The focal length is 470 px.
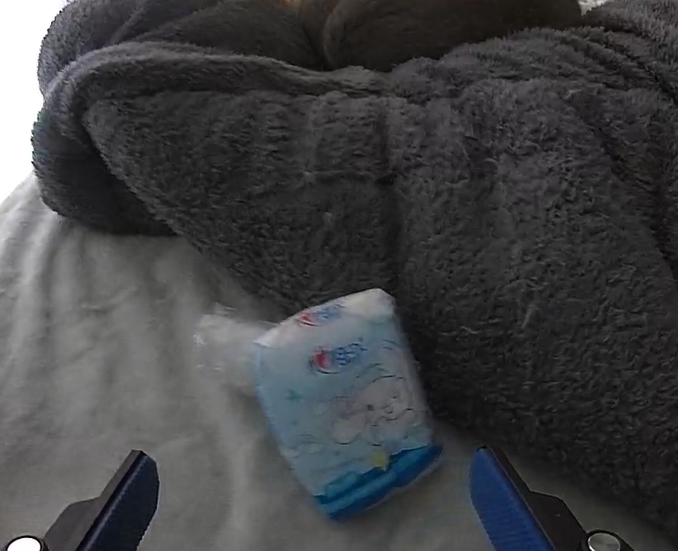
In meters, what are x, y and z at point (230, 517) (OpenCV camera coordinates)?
(-0.040, 0.090, 0.155)

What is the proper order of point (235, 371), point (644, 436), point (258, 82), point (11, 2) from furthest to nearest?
1. point (11, 2)
2. point (258, 82)
3. point (235, 371)
4. point (644, 436)

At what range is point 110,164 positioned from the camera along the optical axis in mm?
223

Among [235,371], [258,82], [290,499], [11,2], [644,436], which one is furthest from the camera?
[11,2]

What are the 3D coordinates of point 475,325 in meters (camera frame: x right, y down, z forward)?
(0.050, 0.017, 0.165)

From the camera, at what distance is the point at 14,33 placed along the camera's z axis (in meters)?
1.370

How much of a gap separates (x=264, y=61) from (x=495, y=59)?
128mm

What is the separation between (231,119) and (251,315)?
0.330ft

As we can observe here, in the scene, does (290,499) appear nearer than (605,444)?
No

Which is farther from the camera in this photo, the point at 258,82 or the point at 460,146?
the point at 258,82

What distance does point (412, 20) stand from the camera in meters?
0.282

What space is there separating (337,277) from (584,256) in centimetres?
9.8

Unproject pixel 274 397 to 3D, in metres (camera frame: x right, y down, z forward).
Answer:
(-0.022, 0.041, 0.154)

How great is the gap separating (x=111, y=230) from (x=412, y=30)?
0.806 feet

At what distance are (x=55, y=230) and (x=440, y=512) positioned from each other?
311mm

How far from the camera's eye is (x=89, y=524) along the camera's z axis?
74 millimetres

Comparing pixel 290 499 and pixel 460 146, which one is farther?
pixel 460 146

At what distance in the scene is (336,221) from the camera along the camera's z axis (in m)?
0.190

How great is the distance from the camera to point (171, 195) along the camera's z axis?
0.211 m

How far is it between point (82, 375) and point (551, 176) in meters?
0.234

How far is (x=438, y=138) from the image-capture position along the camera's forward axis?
20.4cm

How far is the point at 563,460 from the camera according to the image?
15.4cm

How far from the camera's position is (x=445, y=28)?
279 millimetres
